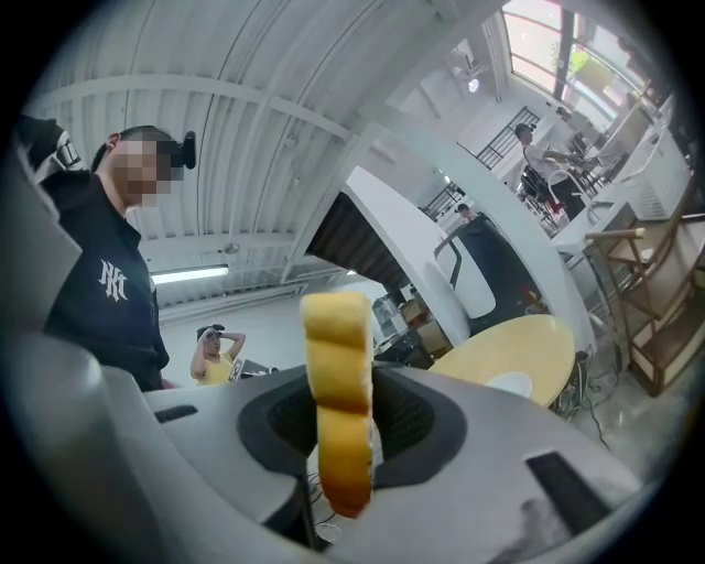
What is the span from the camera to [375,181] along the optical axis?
2775 mm

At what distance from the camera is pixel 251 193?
156.9 cm

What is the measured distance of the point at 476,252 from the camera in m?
1.223

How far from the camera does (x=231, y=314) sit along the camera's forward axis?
9.252 ft

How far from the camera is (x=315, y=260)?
3.136 meters

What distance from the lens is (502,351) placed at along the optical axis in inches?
16.39

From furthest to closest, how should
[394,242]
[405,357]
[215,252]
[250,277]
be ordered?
1. [250,277]
2. [215,252]
3. [394,242]
4. [405,357]

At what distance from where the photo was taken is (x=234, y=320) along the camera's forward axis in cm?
279.5

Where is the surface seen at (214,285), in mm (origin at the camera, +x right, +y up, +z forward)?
(-2429, -97, 2417)

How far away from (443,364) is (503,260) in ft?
3.511

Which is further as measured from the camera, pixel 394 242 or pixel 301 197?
pixel 301 197

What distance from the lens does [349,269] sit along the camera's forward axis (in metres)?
3.290

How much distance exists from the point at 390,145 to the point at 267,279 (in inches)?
232.06

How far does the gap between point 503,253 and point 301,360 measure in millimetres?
3497

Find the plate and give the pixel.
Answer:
[508, 383]

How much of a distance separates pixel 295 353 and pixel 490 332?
329.1 cm

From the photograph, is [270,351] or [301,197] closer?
[301,197]

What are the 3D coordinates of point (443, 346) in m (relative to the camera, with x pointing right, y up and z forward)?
(0.791, -0.584, 1.312)
